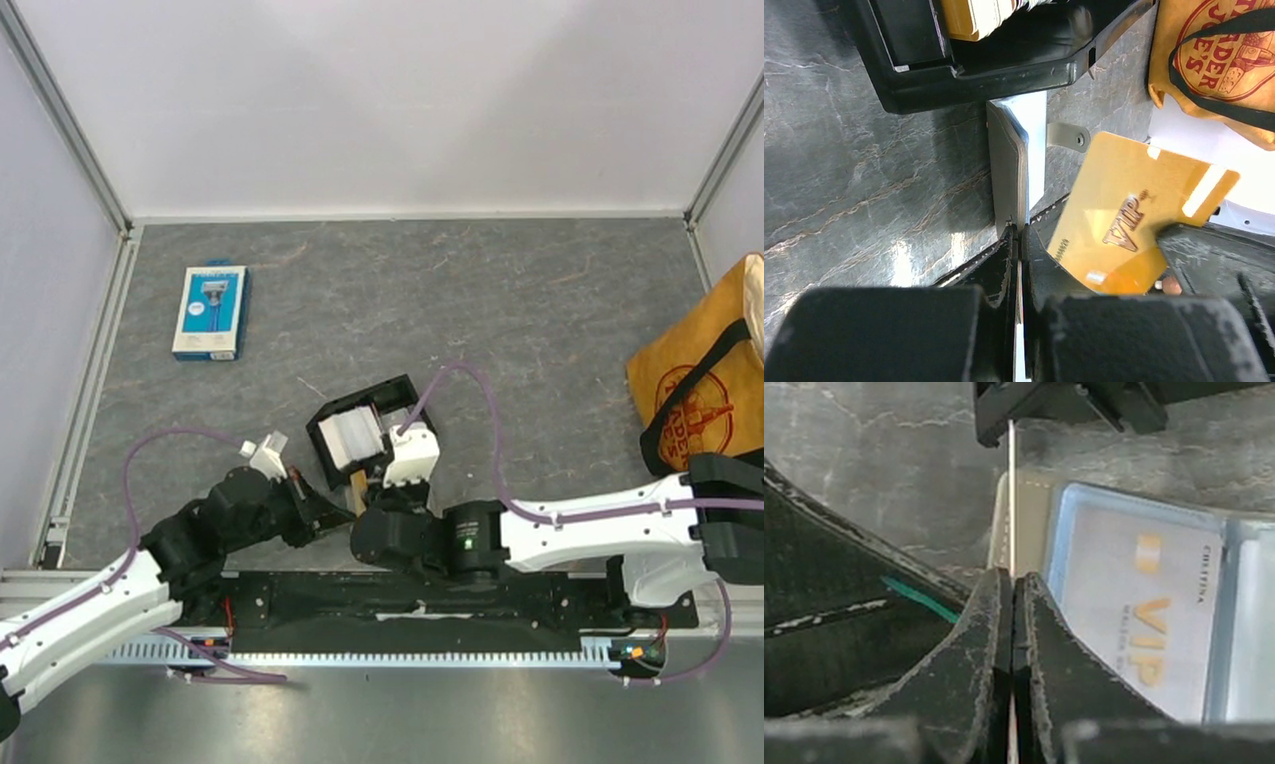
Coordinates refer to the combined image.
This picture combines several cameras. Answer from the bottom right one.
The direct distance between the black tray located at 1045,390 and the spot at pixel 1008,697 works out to thirteen centimetres.
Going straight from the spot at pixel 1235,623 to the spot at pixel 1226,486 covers five centimetres.
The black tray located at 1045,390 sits twenty centimetres from the camera.
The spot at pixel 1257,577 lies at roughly twenty-five centimetres from the camera.
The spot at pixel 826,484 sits thirty-one centimetres from the camera.
